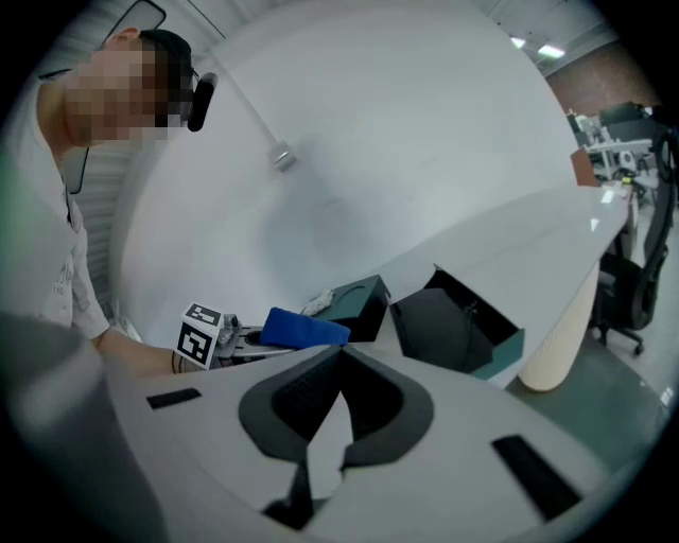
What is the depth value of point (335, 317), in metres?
I'd say 0.310 metres.
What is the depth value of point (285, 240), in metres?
I'd say 0.636 metres.
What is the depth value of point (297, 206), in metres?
I'd say 0.595 metres.
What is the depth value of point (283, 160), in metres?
I'd say 0.508 metres.
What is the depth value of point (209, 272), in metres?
I'd say 0.721 metres.
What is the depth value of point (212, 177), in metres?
I'd say 0.580 metres.
